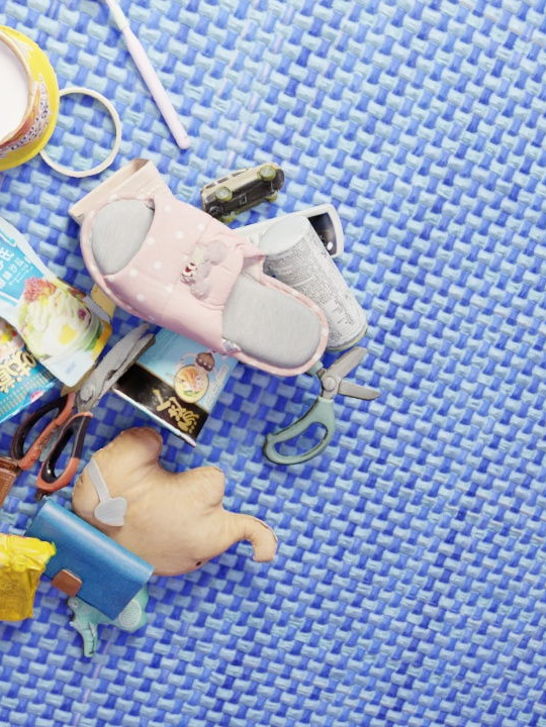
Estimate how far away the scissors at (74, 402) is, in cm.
91.3
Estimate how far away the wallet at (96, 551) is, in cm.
96.2
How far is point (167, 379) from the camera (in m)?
0.89
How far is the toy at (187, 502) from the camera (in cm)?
98.5
